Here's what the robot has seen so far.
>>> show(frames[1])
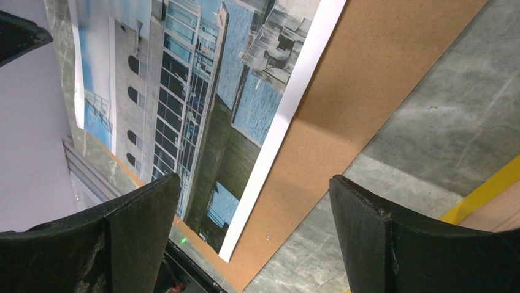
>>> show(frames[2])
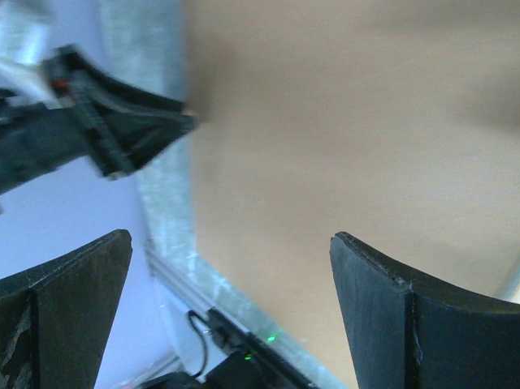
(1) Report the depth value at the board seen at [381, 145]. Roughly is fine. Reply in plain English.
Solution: Its depth is about 9 inches.
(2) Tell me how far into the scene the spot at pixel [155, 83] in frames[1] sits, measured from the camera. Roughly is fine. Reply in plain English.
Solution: 10 inches from the camera.
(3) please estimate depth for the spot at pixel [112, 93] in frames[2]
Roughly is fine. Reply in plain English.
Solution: Estimated at 12 inches.
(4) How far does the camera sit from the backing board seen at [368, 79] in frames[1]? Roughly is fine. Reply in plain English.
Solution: Roughly 6 inches from the viewpoint.
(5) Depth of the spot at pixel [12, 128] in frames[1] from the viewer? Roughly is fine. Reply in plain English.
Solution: Roughly 16 inches from the viewpoint.
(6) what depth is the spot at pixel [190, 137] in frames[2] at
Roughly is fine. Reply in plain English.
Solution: 15 inches, roughly.
